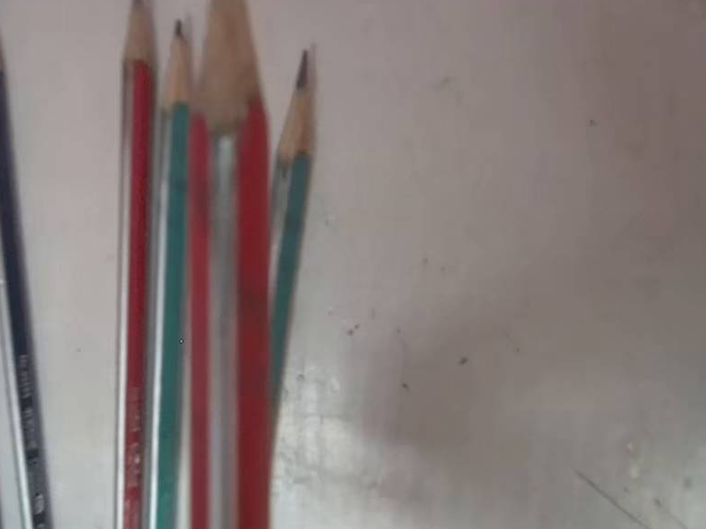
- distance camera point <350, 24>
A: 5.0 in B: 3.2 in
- A
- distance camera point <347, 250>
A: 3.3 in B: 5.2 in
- B
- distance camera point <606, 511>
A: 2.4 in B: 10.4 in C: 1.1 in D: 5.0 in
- D
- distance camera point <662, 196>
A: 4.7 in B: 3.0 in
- A
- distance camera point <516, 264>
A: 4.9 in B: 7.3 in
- A
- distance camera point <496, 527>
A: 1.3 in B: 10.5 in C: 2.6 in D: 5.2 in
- D
